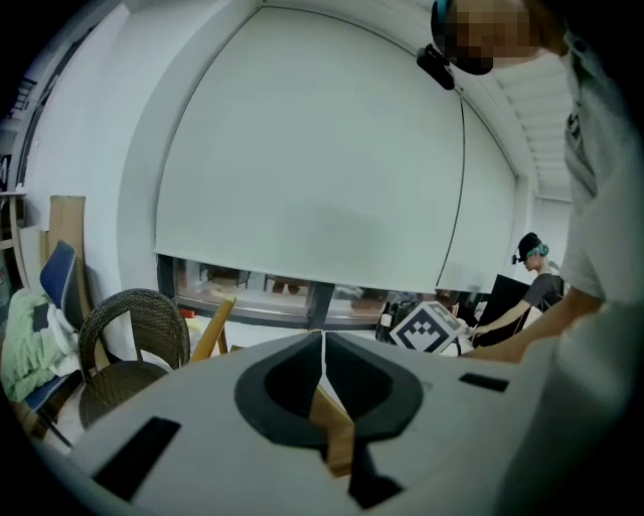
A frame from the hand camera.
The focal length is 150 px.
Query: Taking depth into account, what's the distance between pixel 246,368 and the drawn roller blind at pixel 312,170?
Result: roughly 27.6 inches
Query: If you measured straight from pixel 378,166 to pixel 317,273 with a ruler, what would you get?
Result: roughly 24.3 inches
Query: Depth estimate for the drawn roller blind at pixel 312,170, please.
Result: roughly 23.9 inches
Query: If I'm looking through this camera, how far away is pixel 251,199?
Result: roughly 22.8 inches
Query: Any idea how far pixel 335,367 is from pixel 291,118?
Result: roughly 32.8 inches
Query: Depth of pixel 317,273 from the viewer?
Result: roughly 28.5 inches
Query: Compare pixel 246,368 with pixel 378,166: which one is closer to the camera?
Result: pixel 246,368
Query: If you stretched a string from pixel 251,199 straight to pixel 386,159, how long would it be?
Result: roughly 27.1 inches
